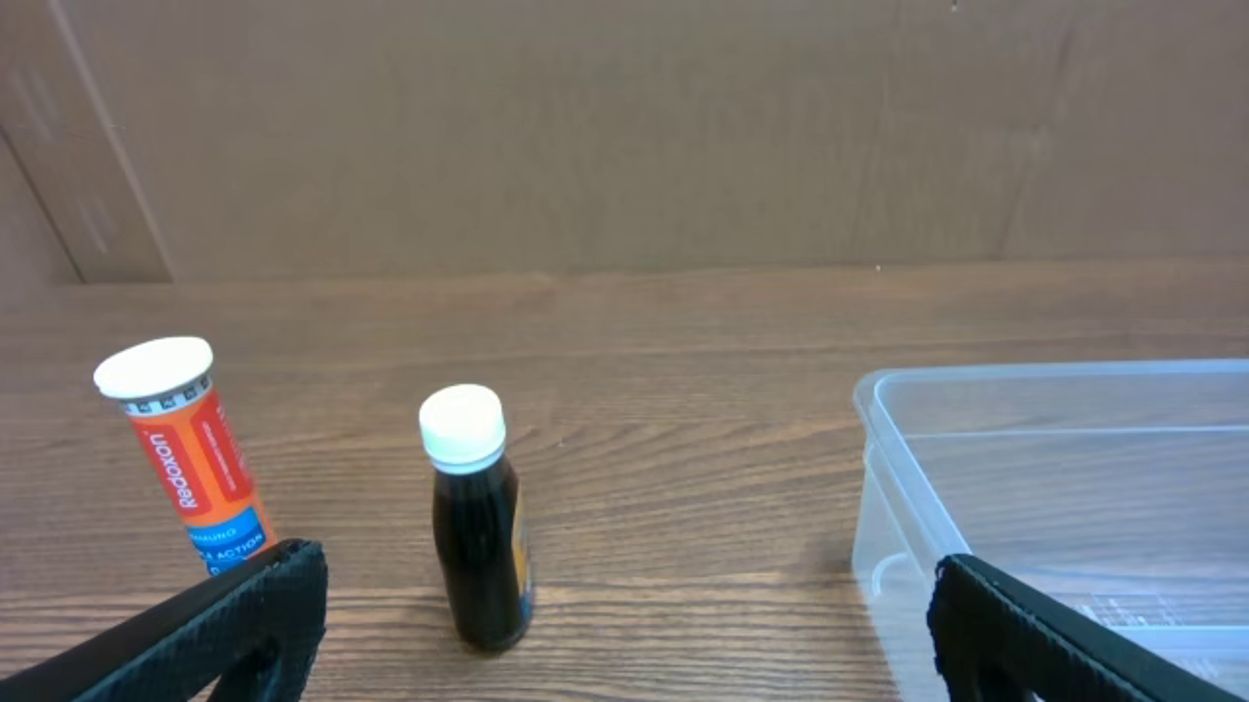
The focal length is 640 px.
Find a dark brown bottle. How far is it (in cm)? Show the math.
Pixel: (479, 515)
Edges: (433, 524), (522, 512)
Apparent size = sqrt((522 - 433)**2 + (524 - 512)**2) = 90 px
Real size ~ 3.3 cm
Distance = focal length * real size / apparent size = 640 * 3.3 / 90 = 23.5 cm
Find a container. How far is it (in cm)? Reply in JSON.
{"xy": [1056, 468], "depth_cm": 28.9}
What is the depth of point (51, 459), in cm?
38.5
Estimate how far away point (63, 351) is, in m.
0.50
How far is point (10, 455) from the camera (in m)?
0.39
